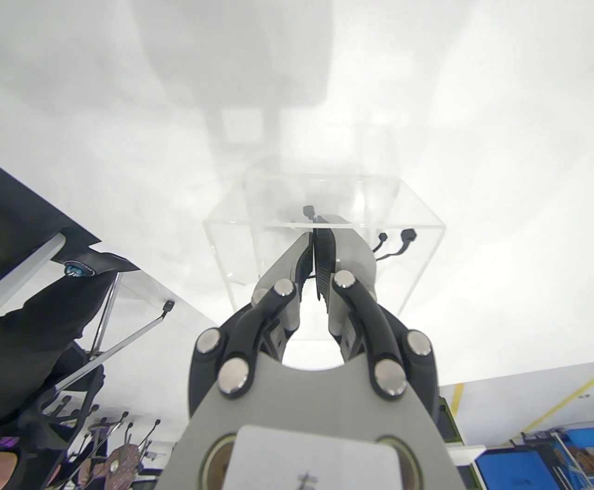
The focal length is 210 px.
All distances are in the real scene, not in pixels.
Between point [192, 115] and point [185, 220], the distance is 6.8 cm.
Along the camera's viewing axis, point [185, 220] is 13.7 cm out.
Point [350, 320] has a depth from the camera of 8.2 cm.
